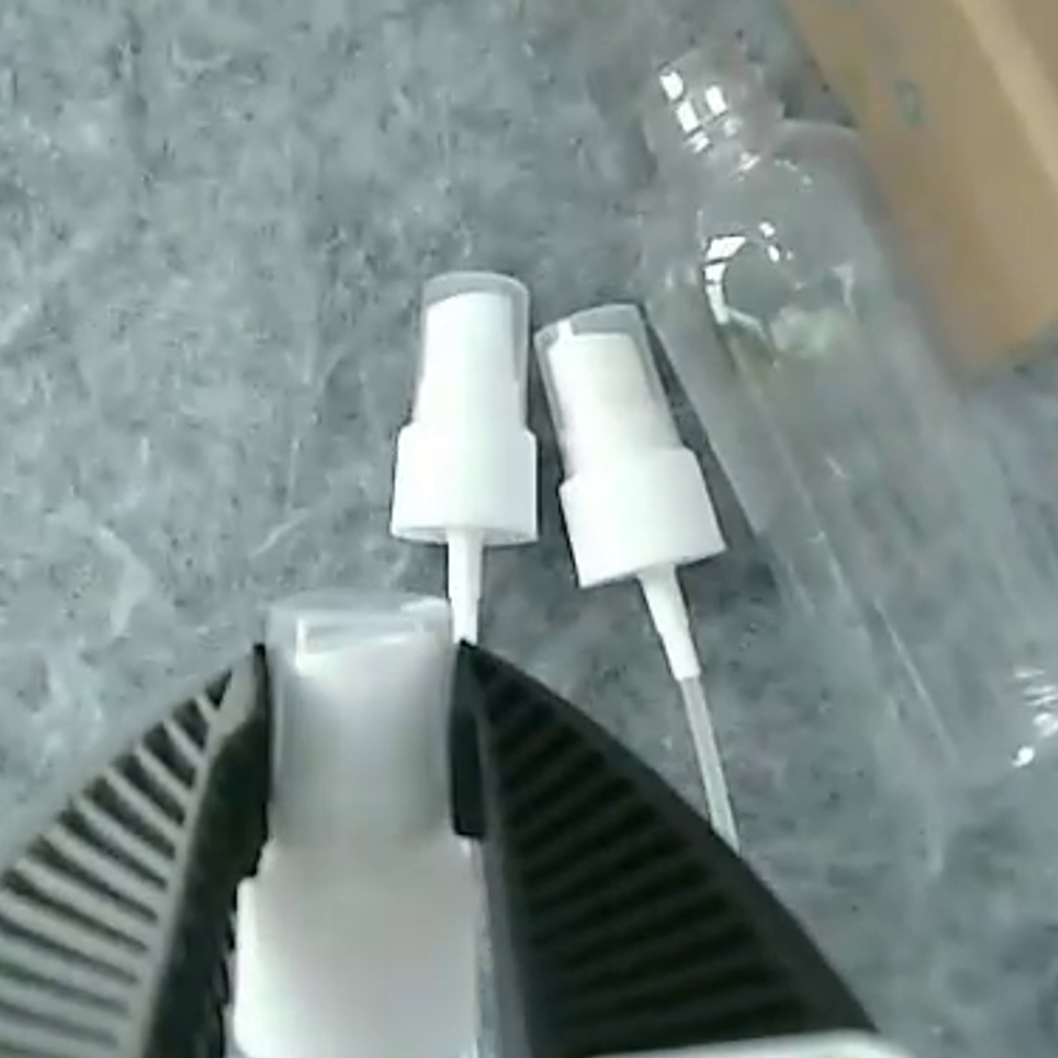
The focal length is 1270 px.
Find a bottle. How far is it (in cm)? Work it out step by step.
Location: (952, 613)
Edge pixels: (668, 70), (1026, 767)
Size in the image = sqrt((1026 - 668)**2 + (767 - 70)**2) = 784 px
True size ~ 13.7 cm
Distance = focal length * true size / size in the image = 1270 * 13.7 / 784 = 22.2 cm
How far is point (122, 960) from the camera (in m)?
0.093
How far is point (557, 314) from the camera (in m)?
0.233
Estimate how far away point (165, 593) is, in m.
0.237
